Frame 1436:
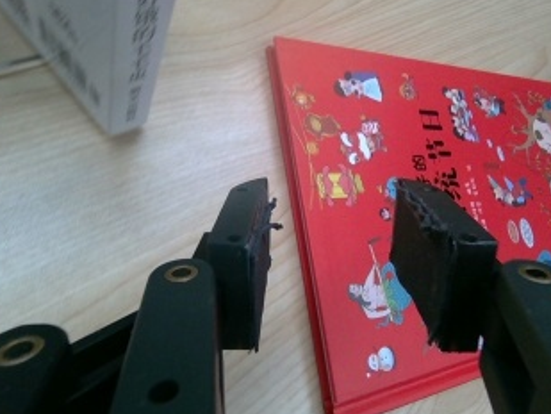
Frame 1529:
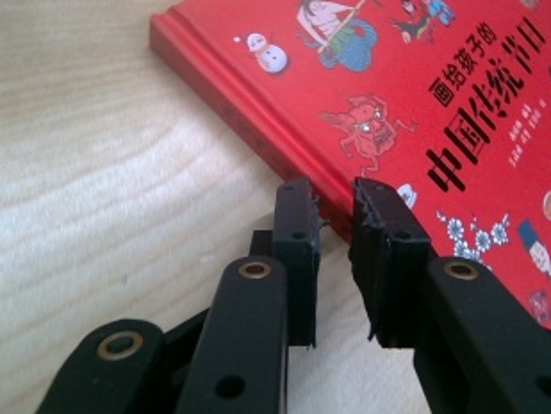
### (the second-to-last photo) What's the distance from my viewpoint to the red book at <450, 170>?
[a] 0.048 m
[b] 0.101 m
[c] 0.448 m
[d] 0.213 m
[d]

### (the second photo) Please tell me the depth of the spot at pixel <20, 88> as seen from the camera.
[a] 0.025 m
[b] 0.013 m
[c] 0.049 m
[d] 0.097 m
[d]

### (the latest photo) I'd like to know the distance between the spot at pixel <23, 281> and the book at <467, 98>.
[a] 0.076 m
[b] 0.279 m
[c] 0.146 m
[c]

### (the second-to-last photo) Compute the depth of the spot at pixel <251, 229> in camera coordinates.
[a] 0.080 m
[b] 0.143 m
[a]

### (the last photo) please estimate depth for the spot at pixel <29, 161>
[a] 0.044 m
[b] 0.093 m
[b]

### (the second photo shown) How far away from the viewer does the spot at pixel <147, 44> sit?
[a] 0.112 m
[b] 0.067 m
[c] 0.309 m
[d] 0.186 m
[a]

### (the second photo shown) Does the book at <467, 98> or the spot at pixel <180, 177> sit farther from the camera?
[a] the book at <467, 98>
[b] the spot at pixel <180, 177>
[a]

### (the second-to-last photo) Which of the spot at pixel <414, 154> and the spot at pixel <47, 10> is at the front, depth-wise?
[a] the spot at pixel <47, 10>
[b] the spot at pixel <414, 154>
[a]

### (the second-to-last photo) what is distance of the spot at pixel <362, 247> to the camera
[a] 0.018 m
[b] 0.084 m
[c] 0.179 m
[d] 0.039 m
[c]

